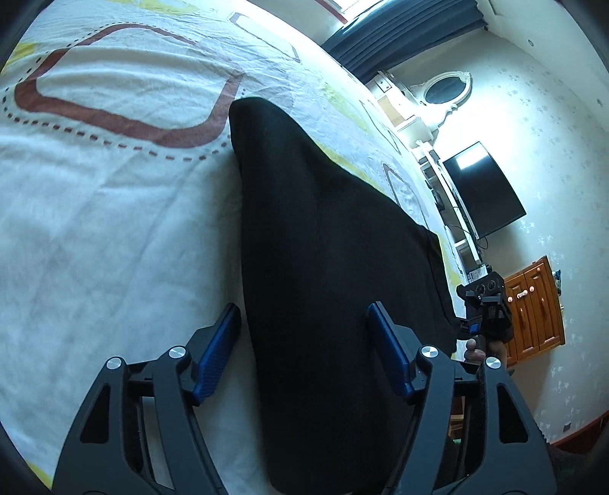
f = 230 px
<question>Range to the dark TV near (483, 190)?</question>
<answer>approx. 151.5 centimetres</answer>
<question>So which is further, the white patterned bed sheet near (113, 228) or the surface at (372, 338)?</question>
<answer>the surface at (372, 338)</answer>
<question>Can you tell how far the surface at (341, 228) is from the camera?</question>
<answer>approx. 16.8 centimetres</answer>
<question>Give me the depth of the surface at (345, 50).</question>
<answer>approx. 205.9 centimetres</answer>
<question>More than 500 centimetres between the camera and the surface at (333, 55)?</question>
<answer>no</answer>
